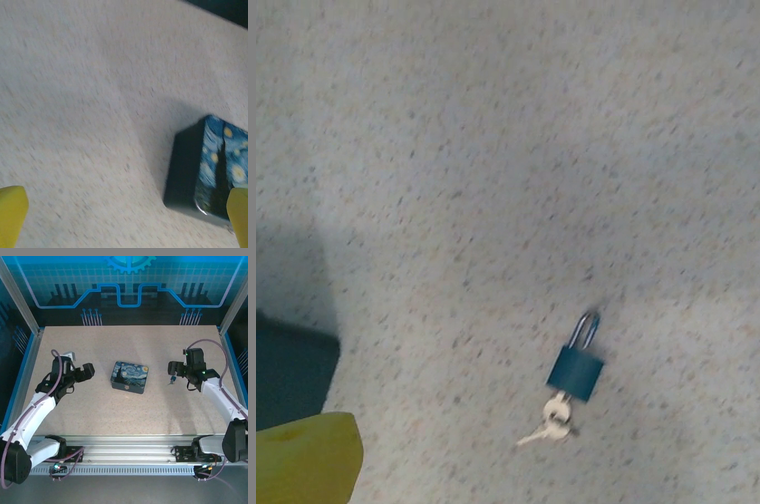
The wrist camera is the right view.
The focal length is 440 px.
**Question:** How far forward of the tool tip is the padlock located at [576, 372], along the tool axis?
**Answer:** around 4.6 in

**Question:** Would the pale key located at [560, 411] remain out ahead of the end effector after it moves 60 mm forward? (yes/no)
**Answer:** yes

